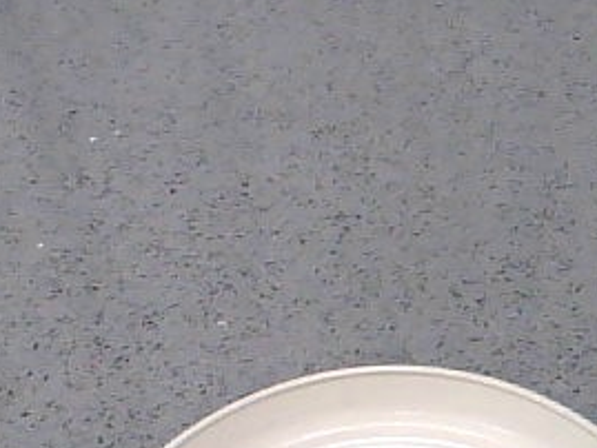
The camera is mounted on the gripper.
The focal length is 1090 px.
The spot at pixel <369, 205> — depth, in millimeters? It's 498 mm away.
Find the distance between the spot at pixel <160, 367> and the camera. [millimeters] Close to 434 mm.
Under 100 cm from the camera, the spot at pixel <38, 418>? yes
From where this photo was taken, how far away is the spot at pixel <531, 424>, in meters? Roughly 0.367 m from the viewpoint.
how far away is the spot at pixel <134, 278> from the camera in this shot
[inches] Close to 18.7 in.
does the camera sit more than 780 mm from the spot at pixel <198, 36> no
